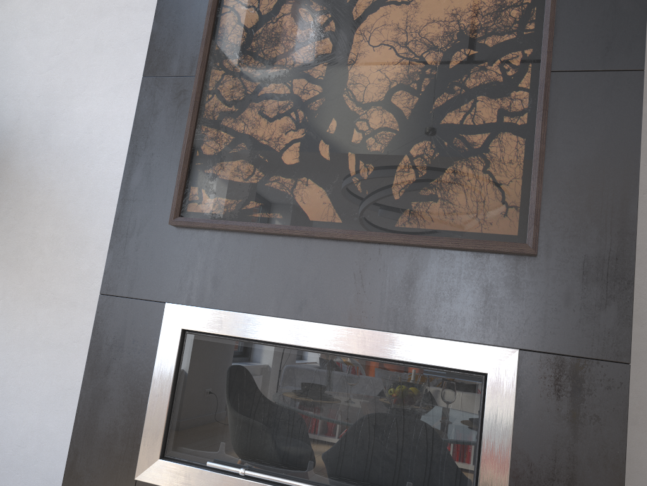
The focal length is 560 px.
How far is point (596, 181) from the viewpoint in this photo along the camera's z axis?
140 cm

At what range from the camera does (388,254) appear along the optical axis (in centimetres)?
152

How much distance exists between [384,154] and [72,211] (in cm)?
138

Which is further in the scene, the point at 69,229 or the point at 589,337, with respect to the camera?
the point at 69,229

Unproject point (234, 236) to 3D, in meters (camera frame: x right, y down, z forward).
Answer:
(-0.27, -0.02, 1.67)

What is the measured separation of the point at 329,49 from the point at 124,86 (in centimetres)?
105

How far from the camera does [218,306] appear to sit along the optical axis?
164cm

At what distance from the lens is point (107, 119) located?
7.53ft

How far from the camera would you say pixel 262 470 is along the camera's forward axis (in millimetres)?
1519

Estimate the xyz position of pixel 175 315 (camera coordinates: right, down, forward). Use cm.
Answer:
(-44, 22, 167)

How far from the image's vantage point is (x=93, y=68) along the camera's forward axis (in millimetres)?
2369

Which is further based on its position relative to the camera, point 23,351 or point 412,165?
point 23,351

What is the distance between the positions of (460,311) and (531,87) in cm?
62

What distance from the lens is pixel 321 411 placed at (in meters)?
1.50

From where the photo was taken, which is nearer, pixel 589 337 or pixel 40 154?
pixel 589 337

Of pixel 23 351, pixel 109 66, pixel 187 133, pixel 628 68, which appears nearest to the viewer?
pixel 628 68

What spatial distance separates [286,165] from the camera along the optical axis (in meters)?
1.64

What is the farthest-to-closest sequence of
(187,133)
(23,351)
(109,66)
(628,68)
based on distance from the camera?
1. (109,66)
2. (23,351)
3. (187,133)
4. (628,68)

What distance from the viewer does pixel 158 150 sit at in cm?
180

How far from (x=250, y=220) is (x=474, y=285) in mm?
660

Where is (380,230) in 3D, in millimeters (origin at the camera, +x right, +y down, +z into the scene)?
(154, -33, 1523)

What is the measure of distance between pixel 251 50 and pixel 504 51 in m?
0.76

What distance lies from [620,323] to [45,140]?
7.35ft
